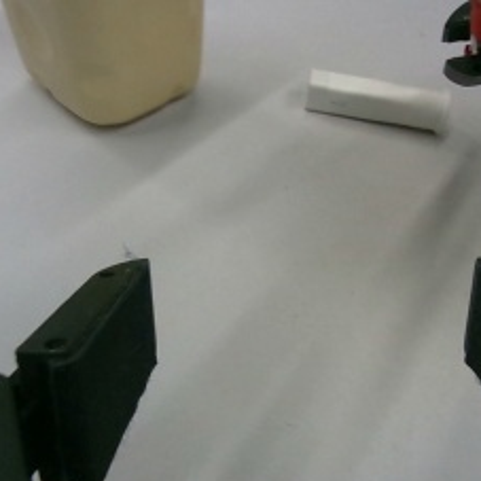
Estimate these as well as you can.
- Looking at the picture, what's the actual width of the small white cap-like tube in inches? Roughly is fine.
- 1 in
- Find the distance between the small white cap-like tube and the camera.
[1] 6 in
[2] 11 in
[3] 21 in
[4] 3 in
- [2]
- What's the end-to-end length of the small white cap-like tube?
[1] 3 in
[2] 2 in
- [1]
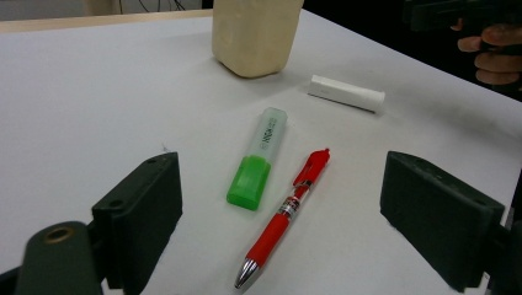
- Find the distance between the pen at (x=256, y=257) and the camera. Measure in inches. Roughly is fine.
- 6 in
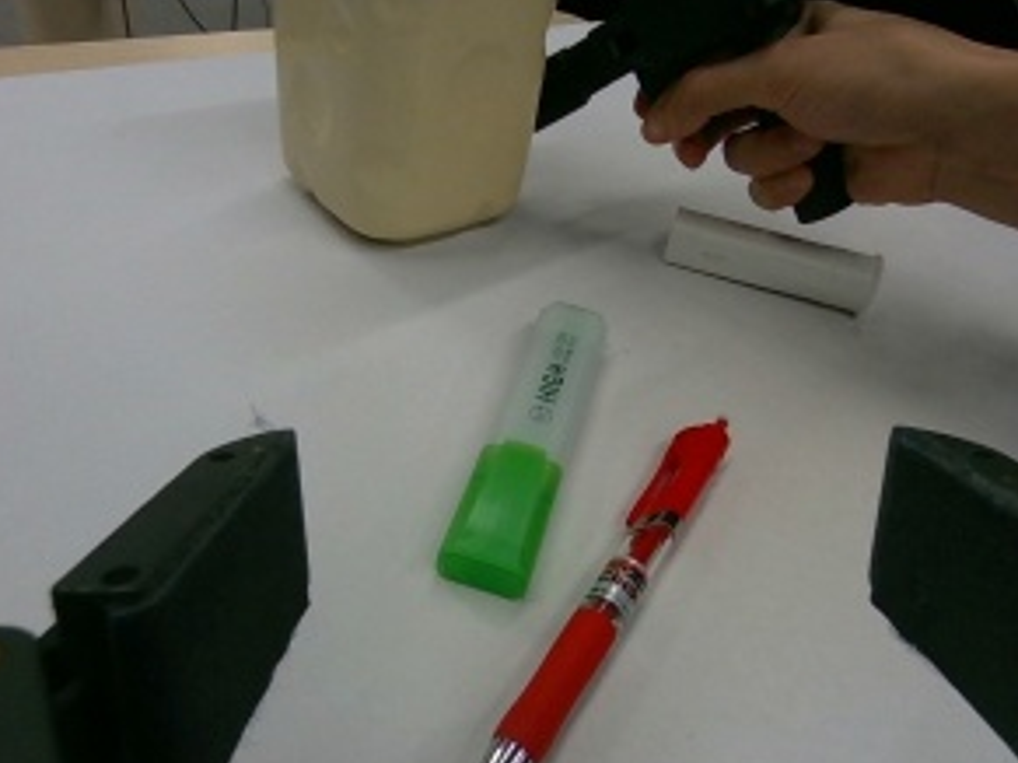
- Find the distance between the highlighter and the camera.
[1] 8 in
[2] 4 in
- [1]
